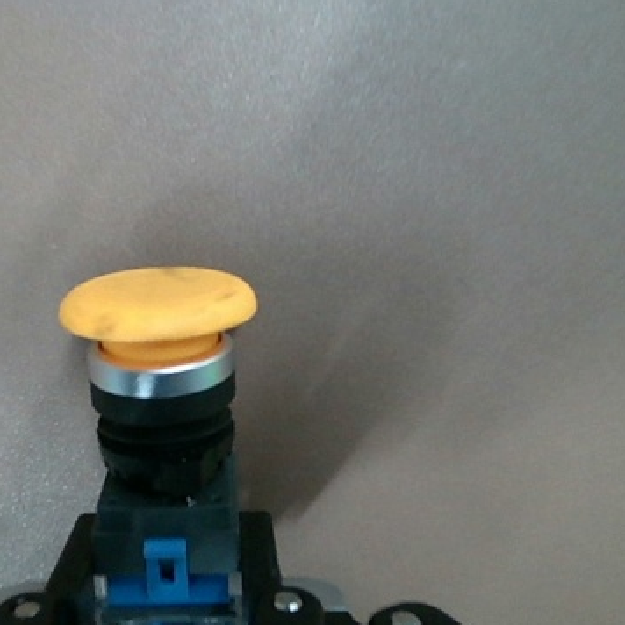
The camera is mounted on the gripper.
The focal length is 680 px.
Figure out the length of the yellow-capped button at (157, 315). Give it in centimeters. 3.6 cm.
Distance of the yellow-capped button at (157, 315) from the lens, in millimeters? 122 mm.
